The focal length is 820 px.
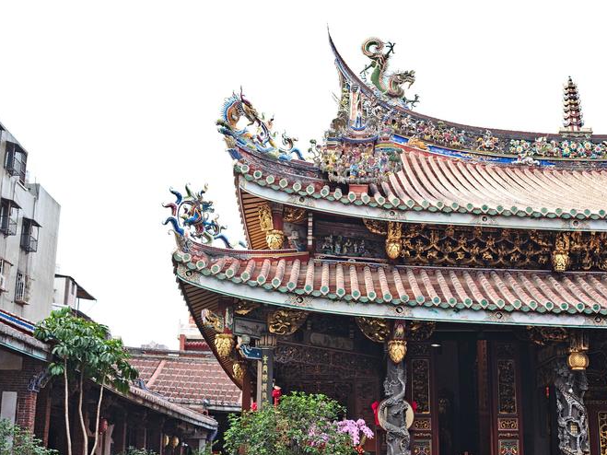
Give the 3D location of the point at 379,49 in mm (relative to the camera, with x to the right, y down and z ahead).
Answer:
(1566, -3650, 16836)

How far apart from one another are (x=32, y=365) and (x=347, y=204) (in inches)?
215

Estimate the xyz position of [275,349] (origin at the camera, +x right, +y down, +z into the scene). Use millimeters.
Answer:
(-403, 1782, 12009)

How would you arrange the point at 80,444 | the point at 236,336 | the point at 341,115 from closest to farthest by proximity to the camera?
the point at 236,336, the point at 341,115, the point at 80,444

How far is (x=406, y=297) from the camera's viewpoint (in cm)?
1144

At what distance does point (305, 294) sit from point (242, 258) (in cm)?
161

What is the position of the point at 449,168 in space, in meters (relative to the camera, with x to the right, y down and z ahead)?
(2.98, -1.21, 16.67)

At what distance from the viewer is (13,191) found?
33005mm

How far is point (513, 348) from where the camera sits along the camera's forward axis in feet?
44.2

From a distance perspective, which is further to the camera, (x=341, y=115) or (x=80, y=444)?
(x=80, y=444)

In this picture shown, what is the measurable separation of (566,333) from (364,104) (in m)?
6.70

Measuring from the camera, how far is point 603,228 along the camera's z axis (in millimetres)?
12711

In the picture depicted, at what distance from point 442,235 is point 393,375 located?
2651mm

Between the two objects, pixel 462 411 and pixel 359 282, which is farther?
pixel 462 411

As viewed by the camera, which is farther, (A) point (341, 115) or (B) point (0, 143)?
(B) point (0, 143)

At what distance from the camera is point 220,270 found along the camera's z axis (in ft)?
36.5

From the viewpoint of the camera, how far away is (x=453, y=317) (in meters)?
11.5

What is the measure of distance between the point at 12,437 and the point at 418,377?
20.2ft

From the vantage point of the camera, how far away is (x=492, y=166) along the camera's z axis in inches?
679

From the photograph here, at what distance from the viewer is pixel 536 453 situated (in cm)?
1336

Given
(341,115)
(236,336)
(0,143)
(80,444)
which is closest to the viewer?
(236,336)

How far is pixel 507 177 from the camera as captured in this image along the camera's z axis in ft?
54.4

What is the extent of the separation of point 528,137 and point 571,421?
300 inches
